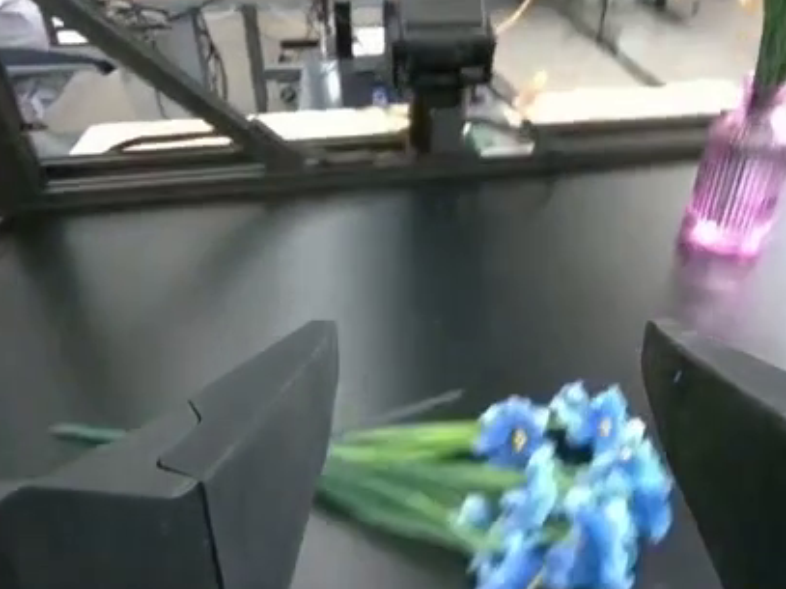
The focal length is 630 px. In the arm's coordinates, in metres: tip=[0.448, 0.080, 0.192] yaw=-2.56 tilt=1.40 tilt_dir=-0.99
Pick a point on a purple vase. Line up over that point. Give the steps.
Purple vase: pixel (748, 155)
Going straight down, the gripper lands: below the image
Offset right in the image ≈ 0.205 m
Offset up in the image ≈ 0.331 m
Image right, in the arm's axes = (cos(yaw), sin(yaw)) = (cos(-2.56), sin(-2.56)) = (-0.836, -0.549)
Image up, in the arm's axes = (-sin(yaw), cos(yaw)) = (0.549, -0.836)
Move = offset right · image right + offset up · image up = 0.205 · (-0.836, -0.549) + 0.331 · (0.549, -0.836) = (0.010, -0.389) m
Target = tip + move = (0.448, 0.080) + (0.010, -0.389) = (0.458, -0.309) m
Length of the move = √(0.010² + (-0.389)²) = 0.389 m
Lined up before moving (within 0.02 m)? 0.389 ≥ 0.02, so no
